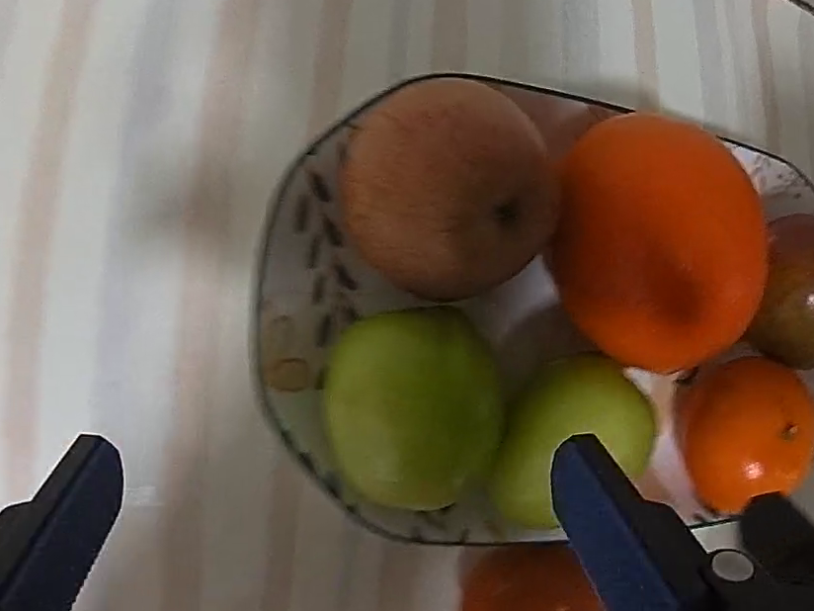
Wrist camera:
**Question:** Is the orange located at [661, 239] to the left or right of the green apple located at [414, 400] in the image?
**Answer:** right

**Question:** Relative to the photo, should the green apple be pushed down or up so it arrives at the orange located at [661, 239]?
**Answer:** up

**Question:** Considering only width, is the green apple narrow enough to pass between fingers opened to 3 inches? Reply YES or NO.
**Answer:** YES

